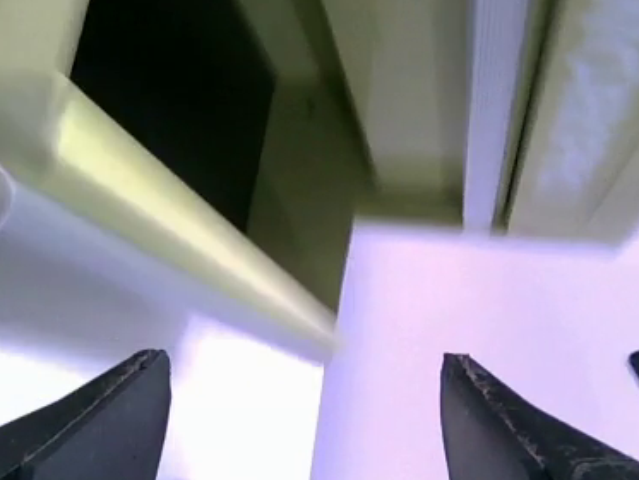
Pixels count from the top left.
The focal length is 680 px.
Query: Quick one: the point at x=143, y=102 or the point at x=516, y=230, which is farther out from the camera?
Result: the point at x=516, y=230
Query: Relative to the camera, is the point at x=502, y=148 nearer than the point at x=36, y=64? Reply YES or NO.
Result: NO
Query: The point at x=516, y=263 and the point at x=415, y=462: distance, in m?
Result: 0.226 m
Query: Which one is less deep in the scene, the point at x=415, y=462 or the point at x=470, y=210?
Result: the point at x=470, y=210
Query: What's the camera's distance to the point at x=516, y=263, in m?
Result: 0.687 m
